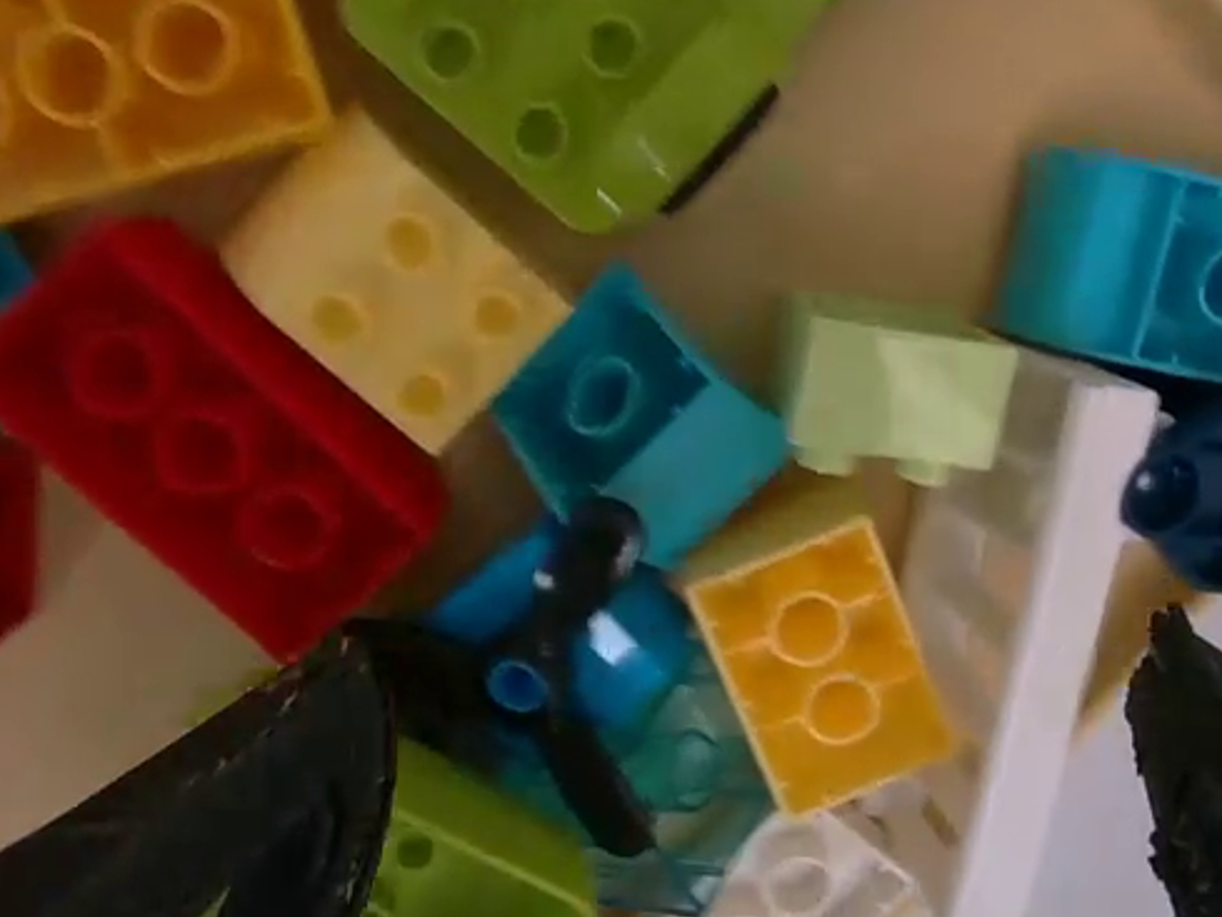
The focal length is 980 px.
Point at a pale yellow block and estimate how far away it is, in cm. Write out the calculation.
Location: (396, 281)
Opposite edges: (275, 180), (501, 385)
Apparent span = sqrt((501 - 275)**2 + (385 - 180)**2) = 305 px
True span ~ 4.5 cm
Depth = focal length * true span / apparent span = 980 * 4.5 / 305 = 14.5 cm
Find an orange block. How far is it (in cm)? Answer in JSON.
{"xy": [108, 73], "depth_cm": 13.7}
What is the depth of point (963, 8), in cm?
17.0
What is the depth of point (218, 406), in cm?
14.4
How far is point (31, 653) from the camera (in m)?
0.17
